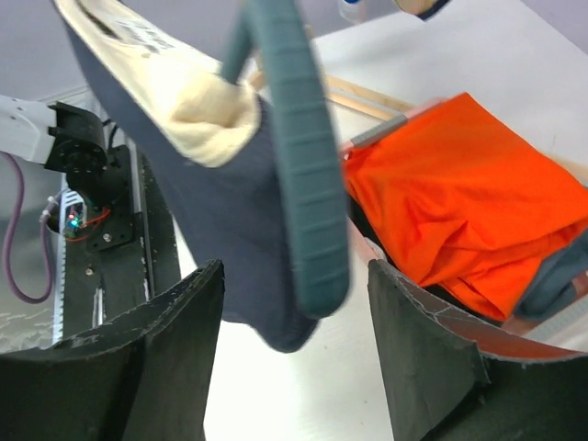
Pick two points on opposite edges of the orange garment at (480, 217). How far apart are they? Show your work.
True size ≈ 22.4 cm
Endpoints: (390, 135), (536, 269)
Size in the image = √((536 - 390)² + (269 - 135)²) = 198 px
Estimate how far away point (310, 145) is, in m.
0.084
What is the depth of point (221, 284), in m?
0.139
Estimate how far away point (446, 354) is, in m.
0.071
